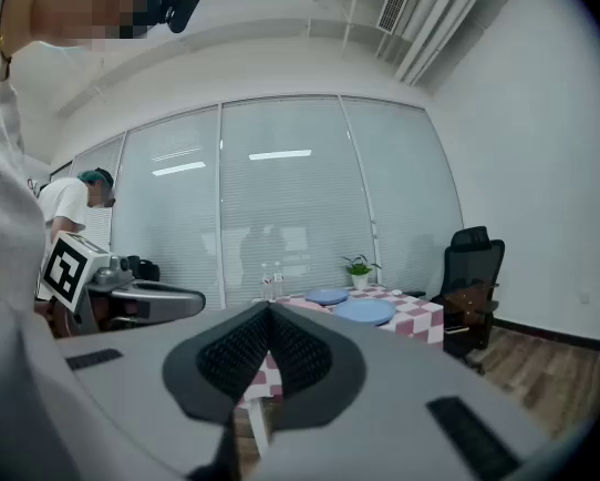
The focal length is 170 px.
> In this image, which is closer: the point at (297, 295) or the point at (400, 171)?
The point at (297, 295).
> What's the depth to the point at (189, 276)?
Approximately 40 inches.
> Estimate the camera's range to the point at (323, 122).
Approximately 47 inches.
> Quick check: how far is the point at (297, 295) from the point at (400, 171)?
Approximately 50 inches.
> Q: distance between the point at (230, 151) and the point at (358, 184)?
Approximately 39 inches.
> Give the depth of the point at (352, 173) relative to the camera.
Approximately 47 inches.
